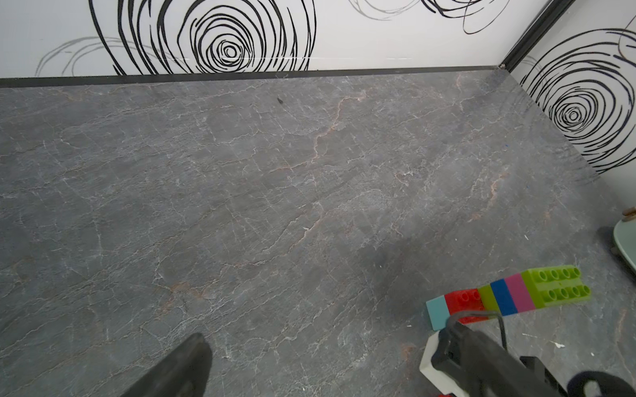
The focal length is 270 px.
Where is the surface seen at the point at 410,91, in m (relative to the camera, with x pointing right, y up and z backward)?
(0.195, 0.210, -0.543)

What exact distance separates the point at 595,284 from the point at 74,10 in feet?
2.738

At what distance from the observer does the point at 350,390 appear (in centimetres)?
27.6

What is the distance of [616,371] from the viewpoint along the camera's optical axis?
1.146 feet

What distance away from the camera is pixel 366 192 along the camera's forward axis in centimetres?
39.7

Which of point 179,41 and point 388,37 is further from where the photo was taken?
point 388,37

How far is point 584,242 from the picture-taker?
1.492ft

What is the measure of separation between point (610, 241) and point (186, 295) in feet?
2.320

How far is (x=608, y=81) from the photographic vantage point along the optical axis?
1.855 ft

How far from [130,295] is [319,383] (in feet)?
0.659

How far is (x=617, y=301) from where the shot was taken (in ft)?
1.343

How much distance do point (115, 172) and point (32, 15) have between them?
203 mm

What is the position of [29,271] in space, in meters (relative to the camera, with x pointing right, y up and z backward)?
(-0.265, -0.062, -0.269)

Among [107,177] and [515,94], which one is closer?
[107,177]

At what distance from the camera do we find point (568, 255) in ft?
1.412

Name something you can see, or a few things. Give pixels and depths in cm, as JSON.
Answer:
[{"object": "part-built giraffe", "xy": [506, 298], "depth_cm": 26.1}]

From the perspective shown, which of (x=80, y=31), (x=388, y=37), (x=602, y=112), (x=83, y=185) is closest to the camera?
(x=83, y=185)

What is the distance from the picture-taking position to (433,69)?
0.623 meters
